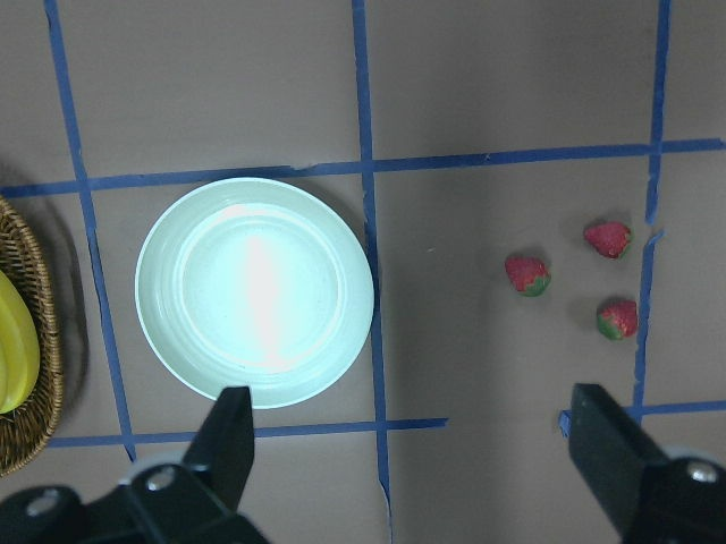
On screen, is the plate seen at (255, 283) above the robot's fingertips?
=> Yes.
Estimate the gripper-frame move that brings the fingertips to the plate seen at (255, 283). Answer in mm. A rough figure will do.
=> Shift 118mm to the left, 35mm down and 294mm forward.
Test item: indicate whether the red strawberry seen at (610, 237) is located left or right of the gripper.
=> From what I can see, right.
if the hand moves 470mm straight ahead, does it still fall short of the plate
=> No
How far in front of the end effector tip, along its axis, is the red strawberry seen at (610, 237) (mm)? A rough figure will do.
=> It's 282mm.
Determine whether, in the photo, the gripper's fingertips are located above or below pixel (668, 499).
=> The gripper's fingertips appear above pixel (668, 499) in the photo.
